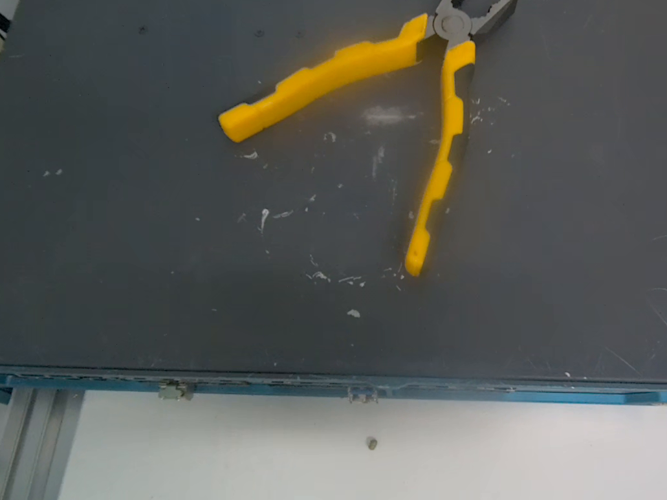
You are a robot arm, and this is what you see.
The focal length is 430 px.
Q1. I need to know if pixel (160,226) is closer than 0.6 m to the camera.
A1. Yes

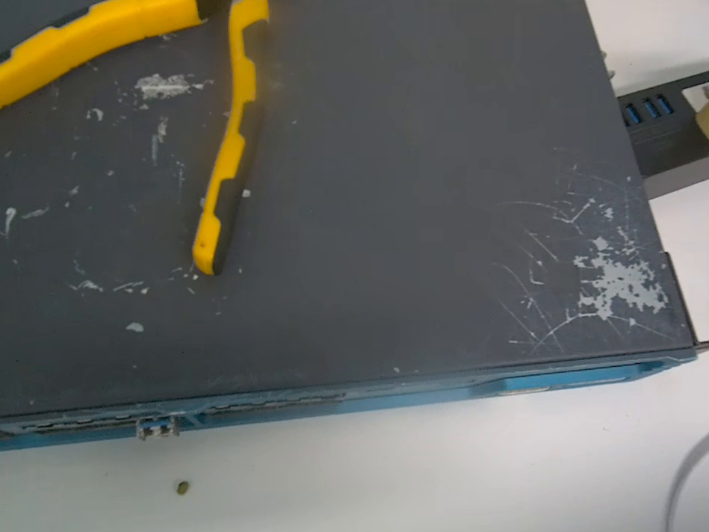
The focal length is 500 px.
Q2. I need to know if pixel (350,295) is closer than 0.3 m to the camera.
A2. Yes

